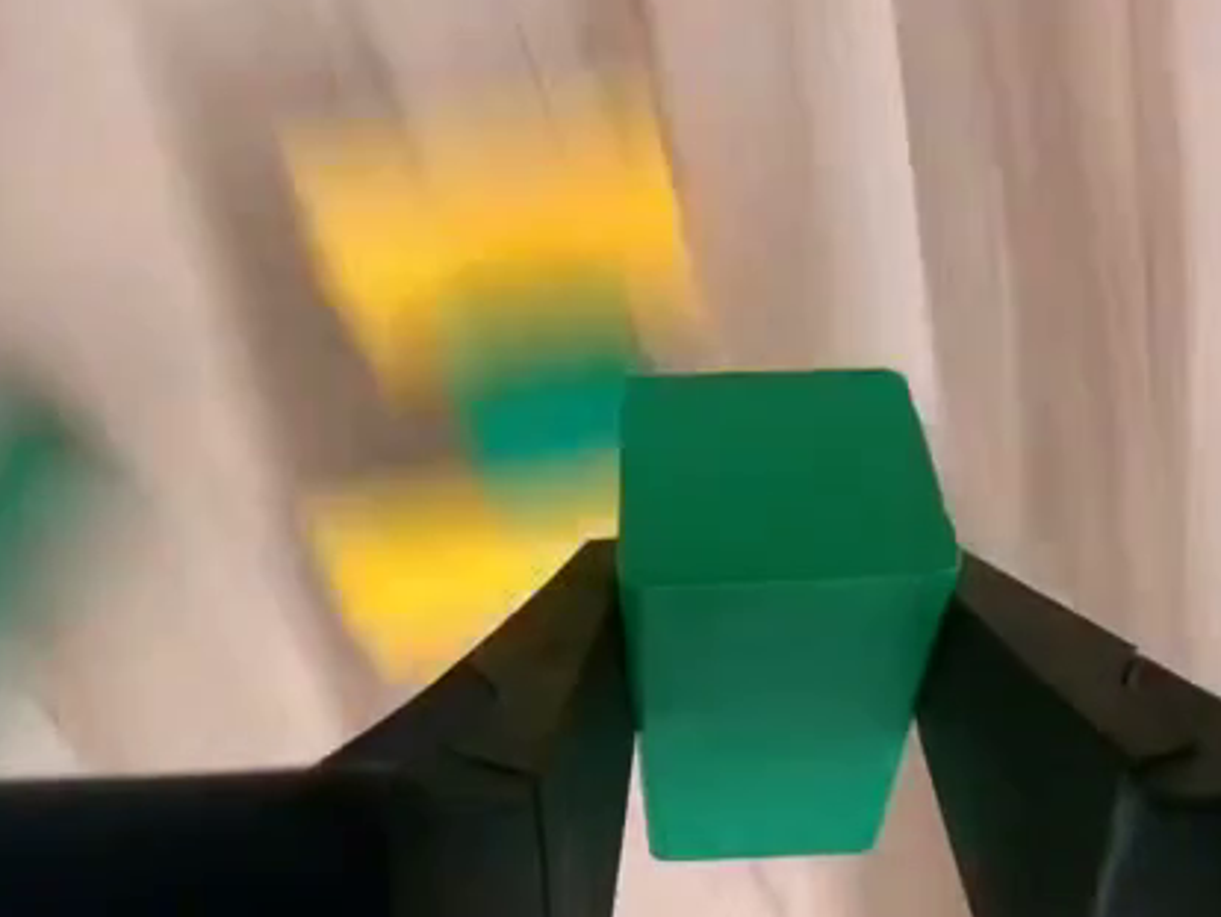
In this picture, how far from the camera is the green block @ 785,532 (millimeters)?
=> 84 mm
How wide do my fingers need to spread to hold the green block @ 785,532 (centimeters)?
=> 2.8 cm
